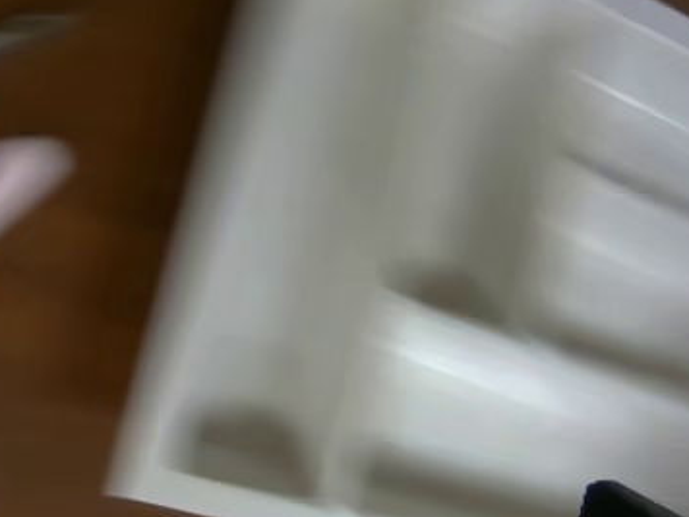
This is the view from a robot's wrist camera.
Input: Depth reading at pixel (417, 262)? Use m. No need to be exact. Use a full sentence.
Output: Pixel (417, 262) sits 0.36 m from the camera.
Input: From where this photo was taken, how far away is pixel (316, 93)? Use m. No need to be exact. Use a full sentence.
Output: The depth of pixel (316, 93) is 0.35 m.
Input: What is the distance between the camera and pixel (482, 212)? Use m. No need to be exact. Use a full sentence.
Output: From the lens, pixel (482, 212) is about 0.38 m away.
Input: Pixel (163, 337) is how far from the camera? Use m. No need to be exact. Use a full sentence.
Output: Pixel (163, 337) appears at a camera distance of 0.30 m.
